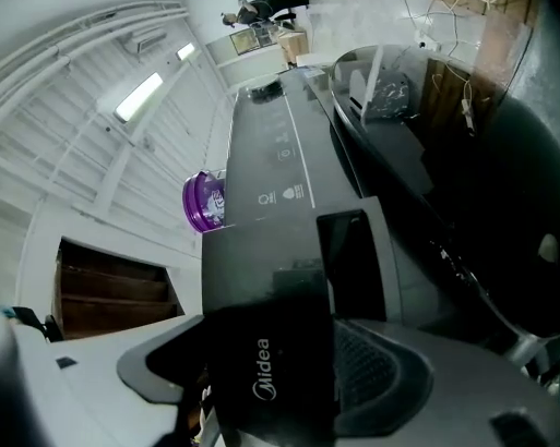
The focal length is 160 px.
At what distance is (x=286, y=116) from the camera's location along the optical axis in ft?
0.665

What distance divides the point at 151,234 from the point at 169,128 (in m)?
2.022

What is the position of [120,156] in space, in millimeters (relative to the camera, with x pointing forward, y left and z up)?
(1250, 1649, 763)

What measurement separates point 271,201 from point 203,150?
397.5 cm

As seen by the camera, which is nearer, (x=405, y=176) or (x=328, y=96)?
(x=405, y=176)

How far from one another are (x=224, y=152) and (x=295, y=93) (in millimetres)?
4872

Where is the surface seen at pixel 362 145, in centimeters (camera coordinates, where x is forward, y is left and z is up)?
(12.0, -6.5, 6.2)

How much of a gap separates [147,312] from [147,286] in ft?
1.019

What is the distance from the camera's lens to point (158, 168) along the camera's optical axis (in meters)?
2.037

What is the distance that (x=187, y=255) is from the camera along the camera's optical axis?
6.754ft

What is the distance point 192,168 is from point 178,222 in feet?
4.013

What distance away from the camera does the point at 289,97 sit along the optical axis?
223mm

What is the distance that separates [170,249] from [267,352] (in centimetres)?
218.9

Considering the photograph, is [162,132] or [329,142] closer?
[329,142]

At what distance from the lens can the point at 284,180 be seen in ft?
0.529

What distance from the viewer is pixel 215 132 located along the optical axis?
4039mm

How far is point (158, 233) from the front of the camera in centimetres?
188.8

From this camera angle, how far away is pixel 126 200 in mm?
1459

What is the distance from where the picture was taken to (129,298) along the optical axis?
1091 mm

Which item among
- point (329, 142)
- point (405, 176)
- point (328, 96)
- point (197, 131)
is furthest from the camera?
point (197, 131)

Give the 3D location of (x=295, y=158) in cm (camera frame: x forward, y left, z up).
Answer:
(16.8, -1.6, 6.7)

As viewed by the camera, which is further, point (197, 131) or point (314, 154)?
point (197, 131)

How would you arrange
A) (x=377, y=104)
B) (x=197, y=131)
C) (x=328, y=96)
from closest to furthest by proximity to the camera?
(x=377, y=104) < (x=328, y=96) < (x=197, y=131)
